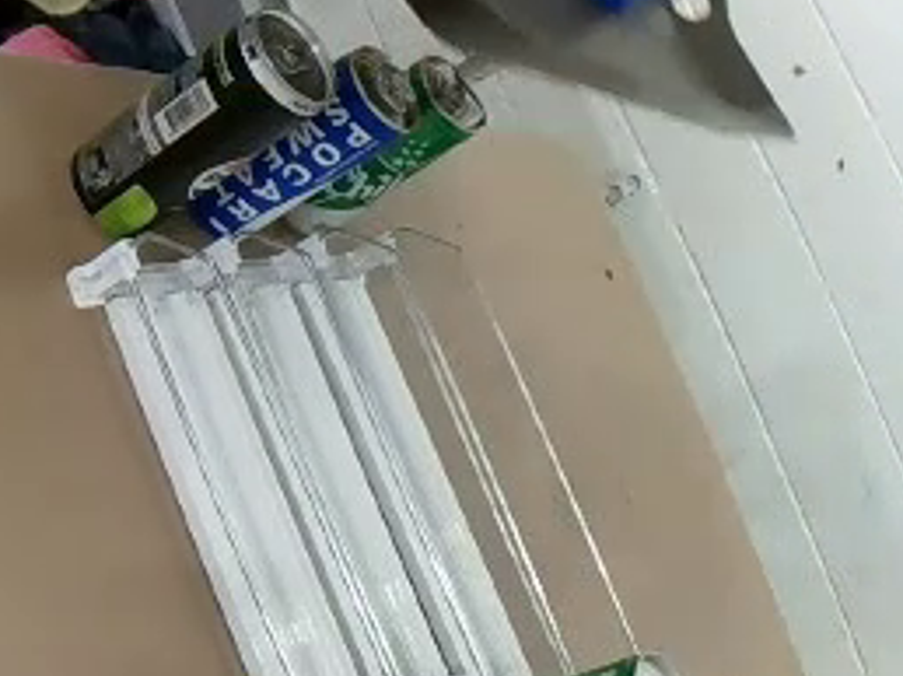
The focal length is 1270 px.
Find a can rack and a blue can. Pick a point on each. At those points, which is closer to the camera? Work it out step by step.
Can rack: pixel (309, 408), depth ≈ 67.9 cm
Blue can: pixel (372, 117), depth ≈ 61.4 cm
Depths: 61.4 < 67.9
Closer to the camera: blue can
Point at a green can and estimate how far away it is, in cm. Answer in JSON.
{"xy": [456, 117], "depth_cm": 69.2}
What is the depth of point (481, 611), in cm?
73.2
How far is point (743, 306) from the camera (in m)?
2.155
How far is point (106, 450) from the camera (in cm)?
55.9
